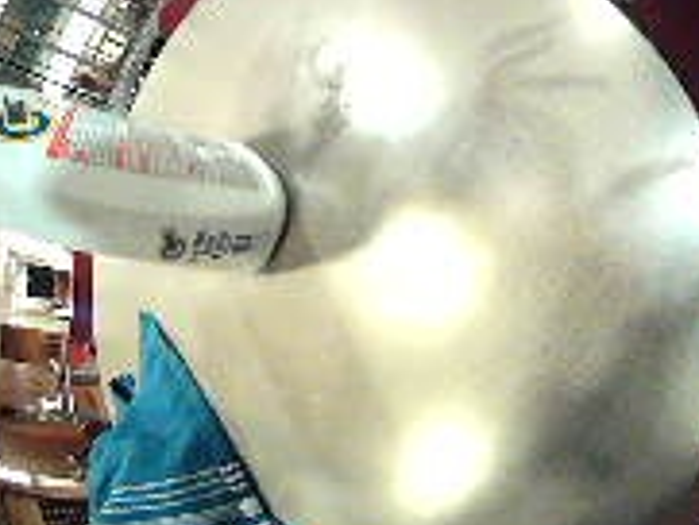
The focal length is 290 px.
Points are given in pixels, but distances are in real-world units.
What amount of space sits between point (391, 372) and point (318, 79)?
15.8cm

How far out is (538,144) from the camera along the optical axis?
3.26 inches

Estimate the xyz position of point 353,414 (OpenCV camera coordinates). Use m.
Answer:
(0.001, 0.070, 0.132)

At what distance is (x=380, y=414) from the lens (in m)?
0.124

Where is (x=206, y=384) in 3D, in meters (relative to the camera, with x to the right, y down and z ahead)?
(-0.106, 0.099, 0.214)

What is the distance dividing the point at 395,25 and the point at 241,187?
117 mm

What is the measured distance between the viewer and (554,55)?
0.242 feet

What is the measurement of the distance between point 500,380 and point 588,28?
133mm

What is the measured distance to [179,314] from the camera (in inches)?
9.59

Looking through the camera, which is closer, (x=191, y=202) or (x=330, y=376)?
(x=191, y=202)

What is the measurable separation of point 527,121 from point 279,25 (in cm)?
20.9

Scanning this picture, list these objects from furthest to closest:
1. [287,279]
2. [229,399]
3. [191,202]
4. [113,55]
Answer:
[113,55]
[229,399]
[287,279]
[191,202]

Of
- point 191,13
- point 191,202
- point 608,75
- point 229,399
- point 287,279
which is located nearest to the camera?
point 608,75

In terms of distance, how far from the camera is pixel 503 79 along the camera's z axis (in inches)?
3.43

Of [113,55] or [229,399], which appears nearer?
[229,399]

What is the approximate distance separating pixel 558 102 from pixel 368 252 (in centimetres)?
9.6

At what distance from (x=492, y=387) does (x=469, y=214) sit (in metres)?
0.063

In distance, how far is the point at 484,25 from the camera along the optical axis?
0.088 m

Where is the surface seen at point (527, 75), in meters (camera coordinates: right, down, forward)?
(0.068, -0.065, 0.082)

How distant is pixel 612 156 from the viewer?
6.8 cm

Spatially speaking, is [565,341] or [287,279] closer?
[565,341]

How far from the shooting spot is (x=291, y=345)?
0.512 feet

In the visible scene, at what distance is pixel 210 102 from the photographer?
237 mm
